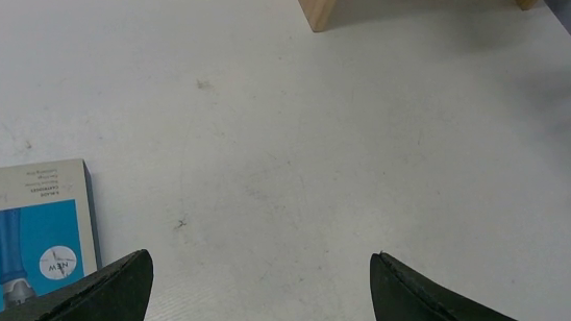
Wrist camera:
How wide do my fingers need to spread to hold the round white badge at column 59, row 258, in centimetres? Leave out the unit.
2.8
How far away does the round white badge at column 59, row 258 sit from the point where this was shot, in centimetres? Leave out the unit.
33.7
